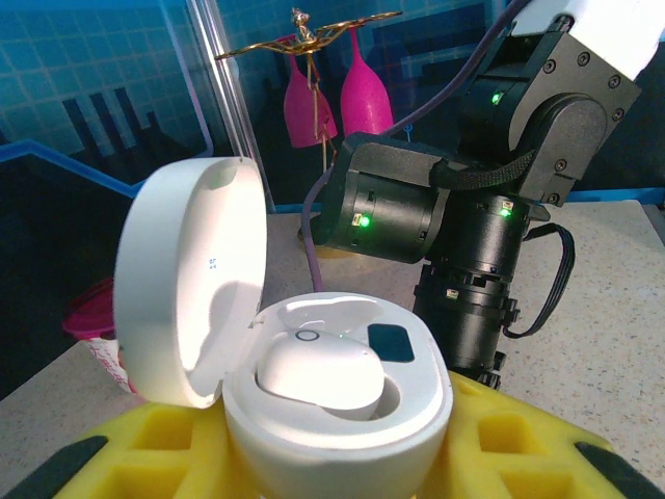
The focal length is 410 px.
Would a gripper moving from the earbud located at (330, 371) to the lid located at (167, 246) need to go leftward in the frame?
yes
If the photo were rotated a quarter turn clockwise, would the lid end up nearer the top or bottom?
top
If the items were listed from top to bottom as they appear in the image, would the earbud located at (330, 371) come before the lid?
no
